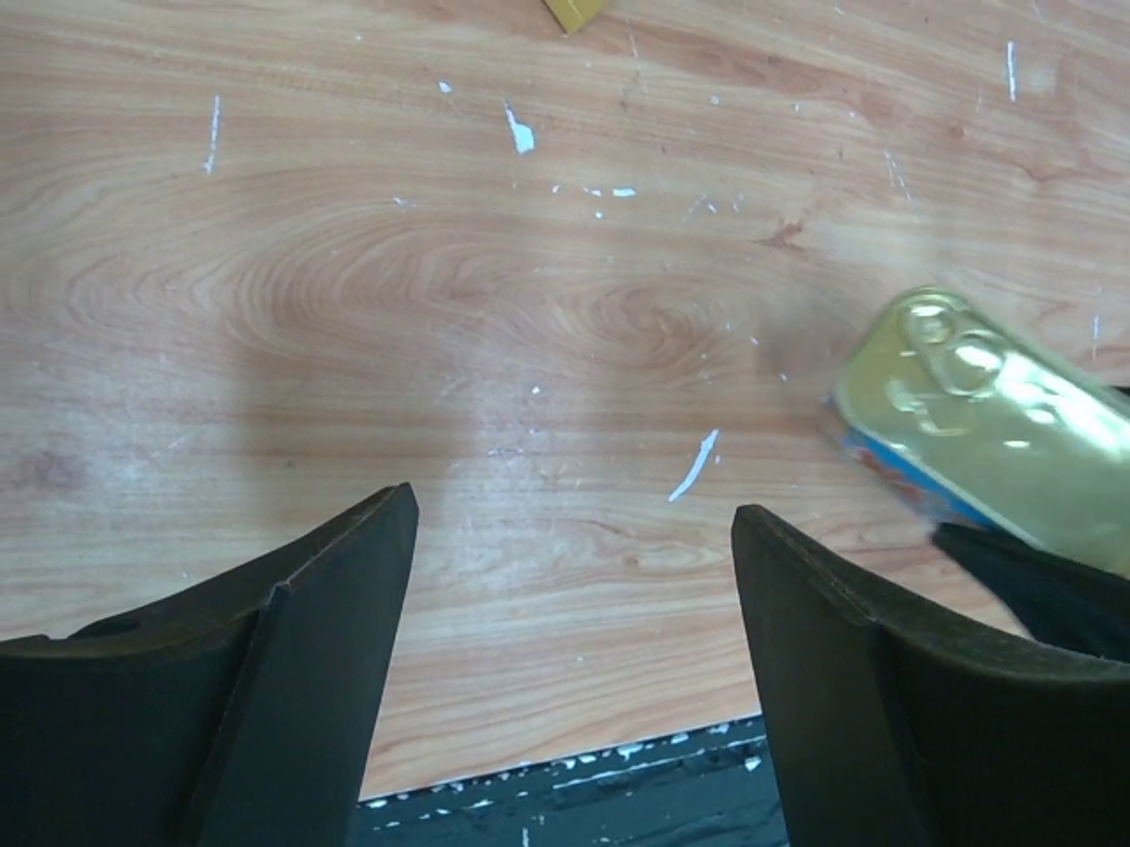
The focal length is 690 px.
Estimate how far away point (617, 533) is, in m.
0.26
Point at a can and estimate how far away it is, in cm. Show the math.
Position in the image: (991, 433)
Opposite edges: (956, 519), (1055, 357)
Size in pixels = √((1055 - 956)² + (519 - 357)²) = 190 px
True size ≈ 5.6 cm
Distance from the camera = focal length × true size / size in pixels = 690 × 5.6 / 190 = 20.3 cm
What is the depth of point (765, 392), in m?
0.28
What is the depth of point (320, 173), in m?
0.21
